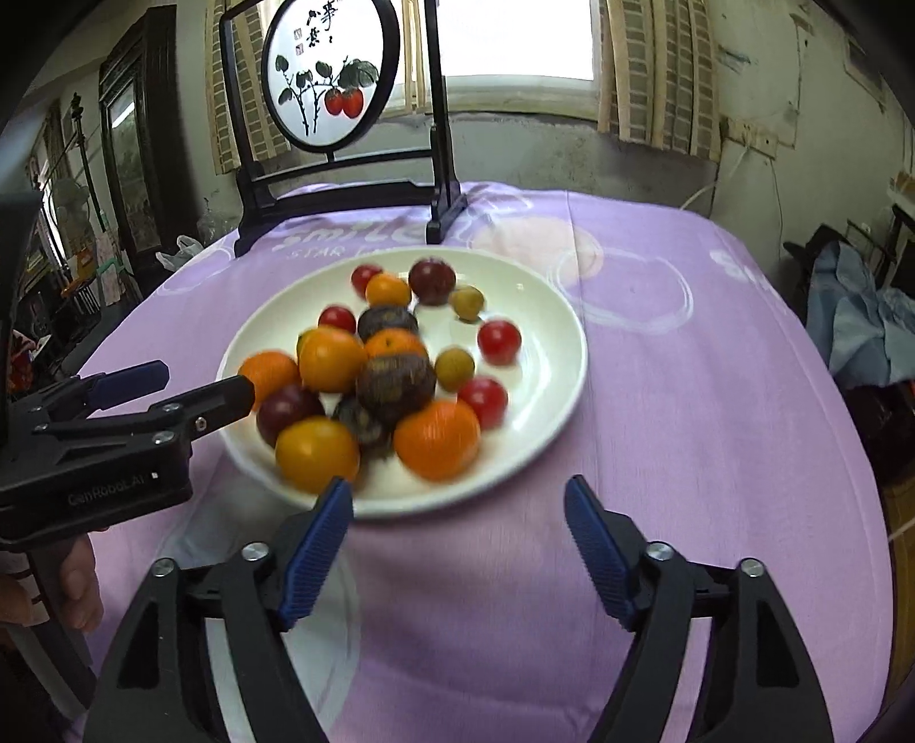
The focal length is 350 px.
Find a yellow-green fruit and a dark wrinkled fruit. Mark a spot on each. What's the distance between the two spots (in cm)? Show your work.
Yellow-green fruit: at (465, 300), depth ~ 26.6 cm
Dark wrinkled fruit: at (395, 385), depth ~ 16.2 cm
Gap across the image ~ 7.5 cm
Depth gap = 26.6 - 16.2 = 10.4 cm
Distance = sqrt(gap across the image**2 + depth gap**2) = sqrt(7.5**2 + 10.4**2) = 12.8 cm
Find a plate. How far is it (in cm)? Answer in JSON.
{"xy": [544, 383], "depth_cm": 21.9}
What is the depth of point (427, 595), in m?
0.145
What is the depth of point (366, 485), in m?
0.179
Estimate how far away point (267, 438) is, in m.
0.169
